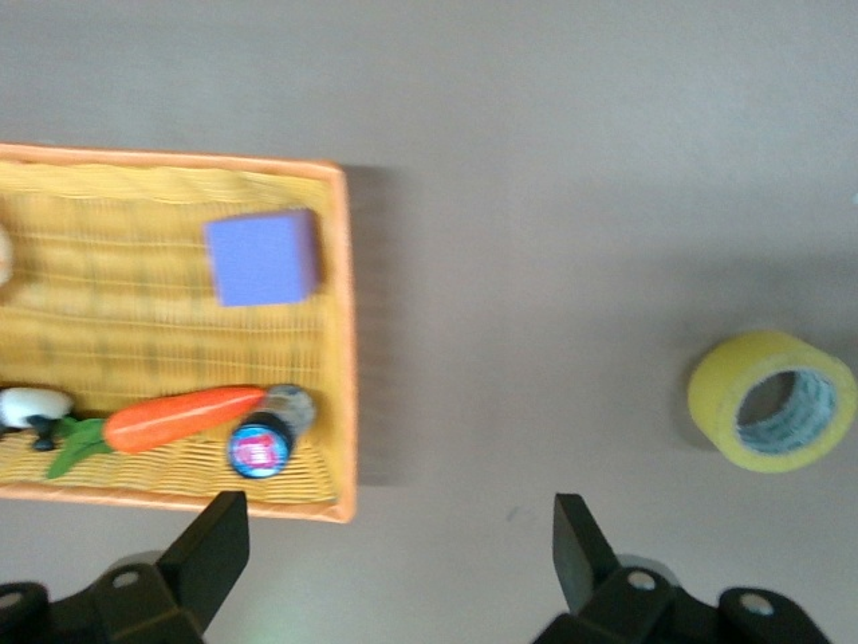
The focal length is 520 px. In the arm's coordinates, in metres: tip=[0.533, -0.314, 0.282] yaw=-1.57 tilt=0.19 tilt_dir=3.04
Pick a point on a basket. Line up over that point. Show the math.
Basket: pixel (114, 321)
Where the gripper would land: (426, 309)
Gap right in the image ≈ -0.268 m
Gap up in the image ≈ -0.006 m
Image right, in the arm's axes = (cos(yaw), sin(yaw)) = (cos(-1.57), sin(-1.57)) = (0.001, -1.000)
Image up, in the arm's axes = (-sin(yaw), cos(yaw)) = (1.000, 0.001)
Move = gap right × image right + gap up × image up = -0.268 × (0.001, -1.000) + (-0.006) × (1.000, 0.001) = (-0.006, 0.268) m
New position = tip + move = (0.533, -0.314) + (-0.006, 0.268) = (0.527, -0.046) m
Length of the move = √((-0.006)² + 0.268²) = 0.268 m
Lined up before moving (within 0.02 m)? 0.268 ≥ 0.02, so no
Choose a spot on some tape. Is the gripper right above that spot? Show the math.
Tape: pixel (791, 439)
Where the gripper would land: (426, 309)
Gap right in the image ≈ 0.305 m
Gap up in the image ≈ -0.110 m
Image right, in the arm's axes = (cos(yaw), sin(yaw)) = (cos(-1.57), sin(-1.57)) = (0.001, -1.000)
Image up, in the arm's axes = (-sin(yaw), cos(yaw)) = (1.000, 0.001)
Move = gap right × image right + gap up × image up = 0.305 × (0.001, -1.000) + (-0.110) × (1.000, 0.001) = (-0.110, -0.305) m
New position = tip + move = (0.533, -0.314) + (-0.110, -0.305) = (0.423, -0.619) m
Length of the move = √((-0.110)² + (-0.305)²) = 0.324 m
Lined up (within 0.02 m)? 0.324 ≥ 0.02, so no
